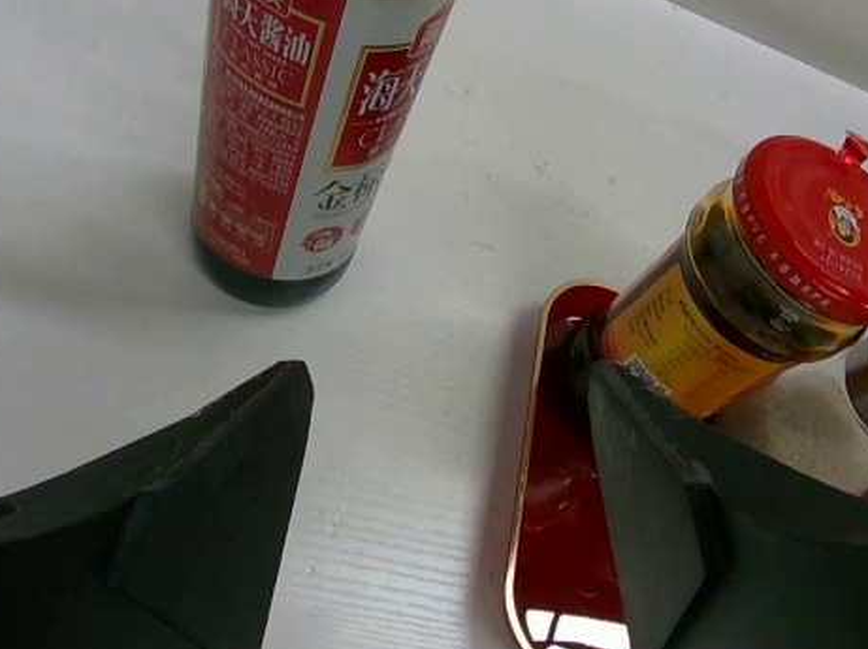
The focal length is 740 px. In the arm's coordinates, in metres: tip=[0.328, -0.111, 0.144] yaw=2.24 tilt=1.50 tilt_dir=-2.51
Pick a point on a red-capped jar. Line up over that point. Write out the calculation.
Red-capped jar: pixel (795, 256)
Where the gripper would land: (309, 550)
Gap right in the picture ≈ 0.101 m
Gap up in the picture ≈ 0.053 m
Picture right, in the arm's axes = (cos(yaw), sin(yaw)) = (cos(2.24), sin(2.24)) = (-0.620, 0.784)
Picture up, in the arm's axes = (-sin(yaw), cos(yaw)) = (-0.784, -0.620)
Move = gap right × picture right + gap up × picture up = 0.101 × (-0.620, 0.784) + 0.053 × (-0.784, -0.620) = (-0.104, 0.046) m
Target = tip + move = (0.328, -0.111) + (-0.104, 0.046) = (0.224, -0.065) m
Length of the move = √((-0.104)² + 0.046²) = 0.114 m
Lined up already (within 0.02 m)? 0.114 ≥ 0.02, so no
